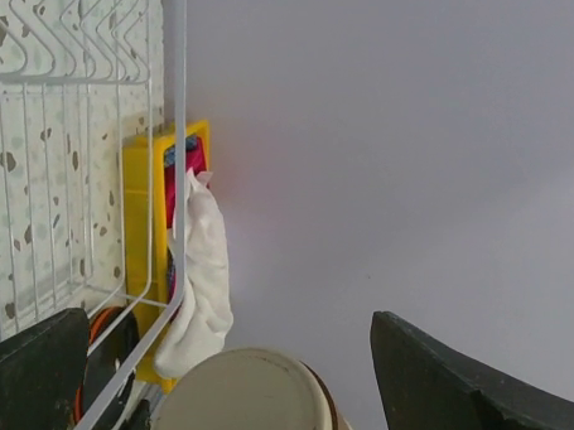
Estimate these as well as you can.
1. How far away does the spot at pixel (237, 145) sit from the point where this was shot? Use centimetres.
83.9 centimetres, roughly.
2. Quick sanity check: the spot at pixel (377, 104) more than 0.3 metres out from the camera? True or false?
True
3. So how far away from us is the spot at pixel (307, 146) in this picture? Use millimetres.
Somewhere near 829 millimetres.
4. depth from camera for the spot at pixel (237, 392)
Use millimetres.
167 millimetres, roughly.
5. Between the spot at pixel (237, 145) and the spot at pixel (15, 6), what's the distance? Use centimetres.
Approximately 47.1 centimetres.
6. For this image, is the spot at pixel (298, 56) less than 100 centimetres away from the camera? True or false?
True
